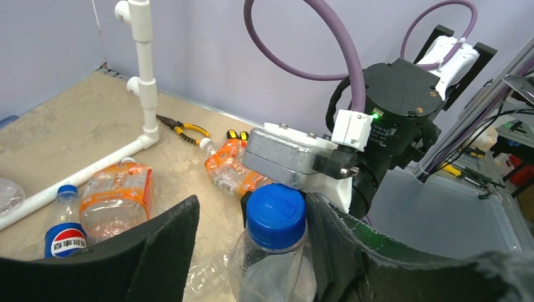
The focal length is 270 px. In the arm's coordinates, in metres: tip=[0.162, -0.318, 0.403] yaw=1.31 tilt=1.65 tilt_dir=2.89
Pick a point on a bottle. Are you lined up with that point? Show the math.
Bottle: pixel (271, 275)
Where the gripper would land if lowered straight down: (256, 197)
Error right in the picture ≈ 0.013 m
Error up in the picture ≈ -0.031 m
Picture right, in the arm's axes = (cos(yaw), sin(yaw)) = (cos(1.31), sin(1.31)) = (0.258, 0.966)
Picture up, in the arm's axes = (-sin(yaw), cos(yaw)) = (-0.966, 0.258)
Move = error right · picture right + error up · picture up = 0.013 · (0.258, 0.966) + (-0.031) · (-0.966, 0.258) = (0.033, 0.005) m
New position = tip + move = (0.162, -0.318) + (0.033, 0.005) = (0.195, -0.313) m
Distance to move = √(0.033² + 0.005²) = 0.033 m
Lined up (within 0.02 m)? 0.033 ≥ 0.02, so no
